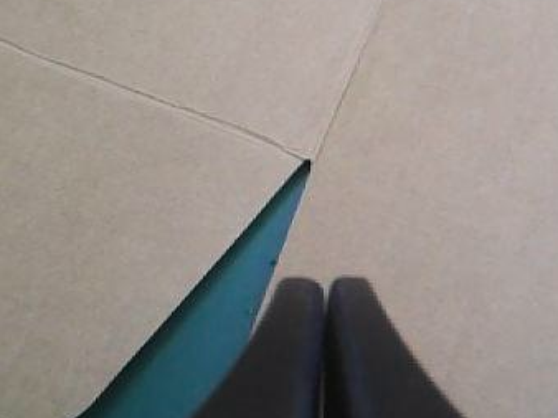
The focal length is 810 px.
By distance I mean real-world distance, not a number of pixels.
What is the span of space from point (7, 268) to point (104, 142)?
0.04 meters

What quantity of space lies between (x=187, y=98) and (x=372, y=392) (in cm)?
16.7

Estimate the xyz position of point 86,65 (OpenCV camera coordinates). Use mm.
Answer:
(-59, -44, 250)

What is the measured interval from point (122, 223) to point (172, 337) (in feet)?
0.12

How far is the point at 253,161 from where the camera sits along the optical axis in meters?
0.23

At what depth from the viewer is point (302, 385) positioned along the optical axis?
0.297 feet

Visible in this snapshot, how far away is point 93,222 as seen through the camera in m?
0.23

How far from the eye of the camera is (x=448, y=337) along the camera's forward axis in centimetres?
21.4

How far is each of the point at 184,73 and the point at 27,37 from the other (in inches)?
2.08

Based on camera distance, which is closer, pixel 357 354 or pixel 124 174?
pixel 357 354

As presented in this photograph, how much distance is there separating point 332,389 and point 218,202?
13.5 centimetres

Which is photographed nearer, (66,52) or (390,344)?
(390,344)

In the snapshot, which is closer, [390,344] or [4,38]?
[390,344]

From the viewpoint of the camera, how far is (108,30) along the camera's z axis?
0.25 metres

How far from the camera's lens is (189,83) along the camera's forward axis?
0.800ft

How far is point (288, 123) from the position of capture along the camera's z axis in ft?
0.78

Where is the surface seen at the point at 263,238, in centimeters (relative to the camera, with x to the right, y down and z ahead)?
(-0.4, 0.8, 22.7)

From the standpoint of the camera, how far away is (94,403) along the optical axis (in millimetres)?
218

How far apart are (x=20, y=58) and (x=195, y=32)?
55 mm

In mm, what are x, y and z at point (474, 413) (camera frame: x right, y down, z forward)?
(49, 50, 208)

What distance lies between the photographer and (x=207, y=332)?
22.1 cm
